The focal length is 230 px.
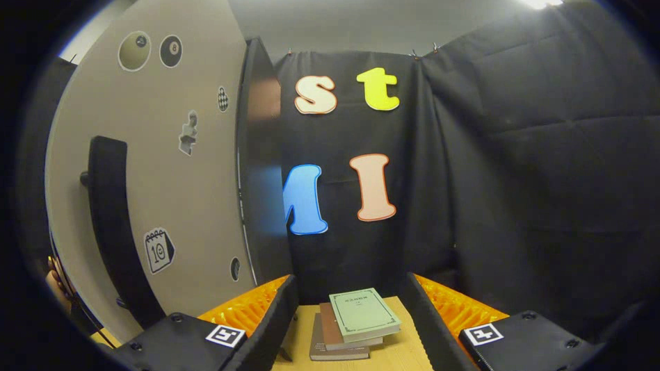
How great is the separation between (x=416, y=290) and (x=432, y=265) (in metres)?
0.808

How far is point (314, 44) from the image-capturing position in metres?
0.867

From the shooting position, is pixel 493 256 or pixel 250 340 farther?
pixel 493 256

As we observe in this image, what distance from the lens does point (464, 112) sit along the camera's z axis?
0.667 m

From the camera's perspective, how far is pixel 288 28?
0.863m

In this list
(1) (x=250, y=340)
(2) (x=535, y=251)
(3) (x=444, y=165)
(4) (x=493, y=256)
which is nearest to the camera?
(1) (x=250, y=340)

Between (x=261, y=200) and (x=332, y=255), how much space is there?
47.2 cm

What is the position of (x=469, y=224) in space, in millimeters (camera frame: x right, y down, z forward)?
(506, 165, 687)

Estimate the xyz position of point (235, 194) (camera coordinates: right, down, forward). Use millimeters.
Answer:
(-162, 18, 354)

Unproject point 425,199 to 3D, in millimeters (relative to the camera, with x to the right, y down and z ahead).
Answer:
(367, 59, 793)

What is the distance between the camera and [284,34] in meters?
0.858

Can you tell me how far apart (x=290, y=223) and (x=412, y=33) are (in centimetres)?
124.5

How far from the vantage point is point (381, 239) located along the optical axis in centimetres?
81.5

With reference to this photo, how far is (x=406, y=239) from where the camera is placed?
818 mm

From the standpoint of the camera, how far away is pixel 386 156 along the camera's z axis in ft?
2.723

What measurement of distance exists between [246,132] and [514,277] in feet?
2.949

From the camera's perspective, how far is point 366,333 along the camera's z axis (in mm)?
444

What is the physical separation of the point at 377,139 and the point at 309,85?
385 millimetres

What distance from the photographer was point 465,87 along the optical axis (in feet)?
2.106

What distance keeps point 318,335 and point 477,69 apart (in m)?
1.136

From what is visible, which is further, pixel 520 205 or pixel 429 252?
pixel 429 252

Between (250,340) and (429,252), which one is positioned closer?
(250,340)

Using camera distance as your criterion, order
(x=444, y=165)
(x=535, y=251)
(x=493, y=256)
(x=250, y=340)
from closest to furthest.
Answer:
(x=250, y=340), (x=535, y=251), (x=493, y=256), (x=444, y=165)
